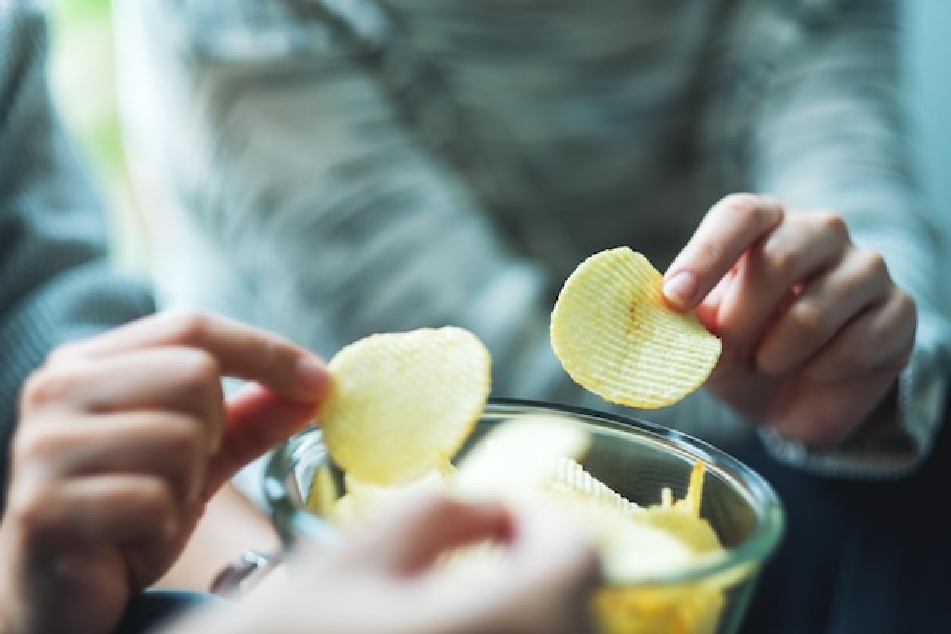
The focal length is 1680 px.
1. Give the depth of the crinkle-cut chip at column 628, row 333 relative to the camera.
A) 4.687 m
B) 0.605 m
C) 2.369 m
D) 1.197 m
B
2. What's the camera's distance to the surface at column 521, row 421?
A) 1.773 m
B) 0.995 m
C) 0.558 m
C
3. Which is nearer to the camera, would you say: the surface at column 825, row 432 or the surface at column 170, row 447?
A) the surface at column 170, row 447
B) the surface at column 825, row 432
A
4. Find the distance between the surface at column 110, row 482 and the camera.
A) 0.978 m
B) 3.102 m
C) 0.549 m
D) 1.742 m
C
